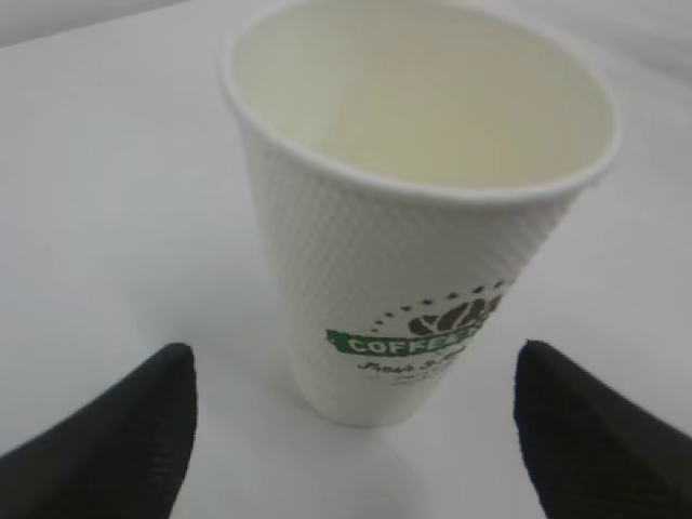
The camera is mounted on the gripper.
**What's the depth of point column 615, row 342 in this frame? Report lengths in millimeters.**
Roughly 218 mm.

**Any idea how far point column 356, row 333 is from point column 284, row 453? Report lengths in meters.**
0.066 m or so.

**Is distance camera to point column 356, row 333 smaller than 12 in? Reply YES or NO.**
YES

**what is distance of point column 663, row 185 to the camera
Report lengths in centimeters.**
Close to 29.8 cm.

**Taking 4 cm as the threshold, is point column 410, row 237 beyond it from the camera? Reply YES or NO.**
YES

